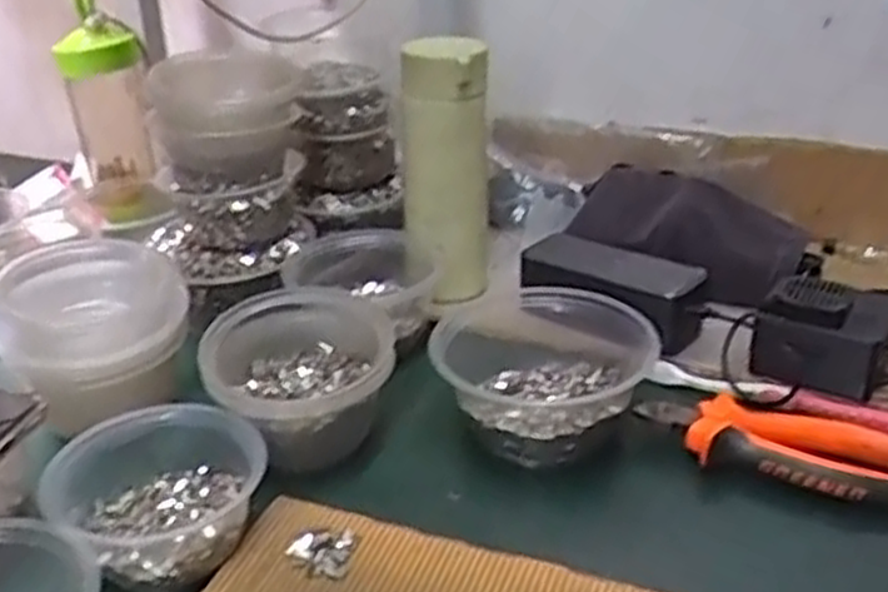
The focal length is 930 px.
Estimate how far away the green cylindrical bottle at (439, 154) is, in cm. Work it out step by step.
Edges: (444, 36), (444, 304)
True span: about 20.4 cm
Apparent span = 304 - 36 = 268 px
Depth = focal length * true span / apparent span = 930 * 20.4 / 268 = 70.8 cm
